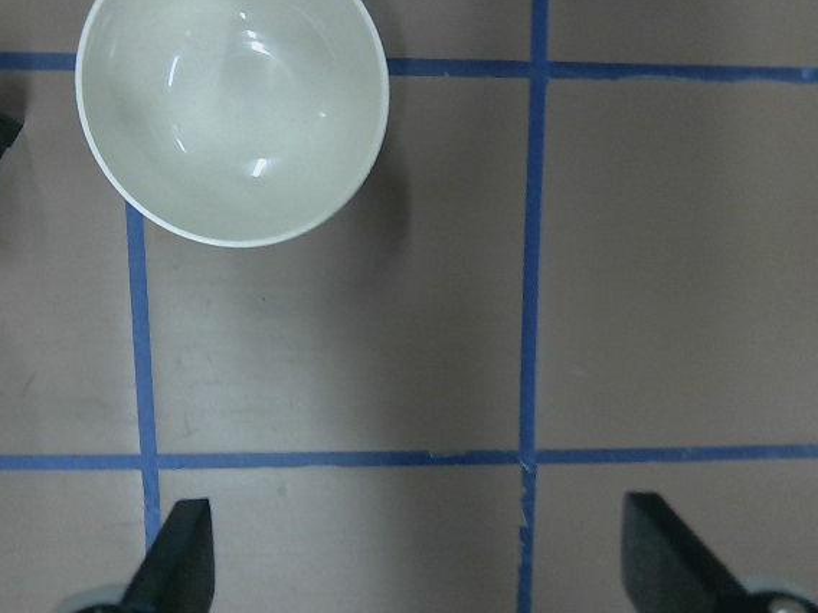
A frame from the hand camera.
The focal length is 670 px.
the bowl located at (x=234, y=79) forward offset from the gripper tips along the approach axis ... 24.4 cm
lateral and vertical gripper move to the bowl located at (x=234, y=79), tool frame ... 8.8 cm to the left, 14.1 cm up
